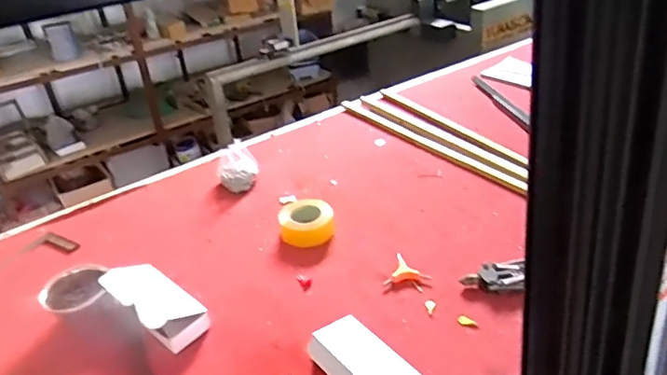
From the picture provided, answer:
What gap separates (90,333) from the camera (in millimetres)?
1014

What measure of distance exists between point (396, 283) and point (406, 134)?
2.394ft

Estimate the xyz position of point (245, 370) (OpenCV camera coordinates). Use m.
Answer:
(-0.161, 0.336, 0.971)

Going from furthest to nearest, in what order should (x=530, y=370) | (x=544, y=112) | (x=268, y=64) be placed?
(x=268, y=64), (x=530, y=370), (x=544, y=112)

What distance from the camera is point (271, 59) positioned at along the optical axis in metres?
2.633

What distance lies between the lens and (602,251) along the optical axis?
552mm

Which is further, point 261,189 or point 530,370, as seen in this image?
point 261,189

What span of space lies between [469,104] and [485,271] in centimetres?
92.7

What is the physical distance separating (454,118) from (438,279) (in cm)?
81.6

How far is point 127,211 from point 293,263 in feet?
1.726

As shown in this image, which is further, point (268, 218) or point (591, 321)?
point (268, 218)

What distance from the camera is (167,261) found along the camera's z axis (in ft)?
4.029

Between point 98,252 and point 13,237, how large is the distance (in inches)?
11.81

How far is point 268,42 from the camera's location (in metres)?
2.606

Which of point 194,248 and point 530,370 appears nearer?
point 530,370

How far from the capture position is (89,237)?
134.7 cm

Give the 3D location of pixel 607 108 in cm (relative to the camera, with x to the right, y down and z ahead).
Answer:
(25.2, -7.2, 48.7)

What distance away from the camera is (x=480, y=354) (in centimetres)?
95.9

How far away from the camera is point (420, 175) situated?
1.550 m

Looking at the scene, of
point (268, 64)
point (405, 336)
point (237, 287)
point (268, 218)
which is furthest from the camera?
point (268, 64)

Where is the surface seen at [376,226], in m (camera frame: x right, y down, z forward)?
(0.110, 0.098, 1.341)

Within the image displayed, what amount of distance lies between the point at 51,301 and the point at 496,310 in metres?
0.885

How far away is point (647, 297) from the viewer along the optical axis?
53.4cm
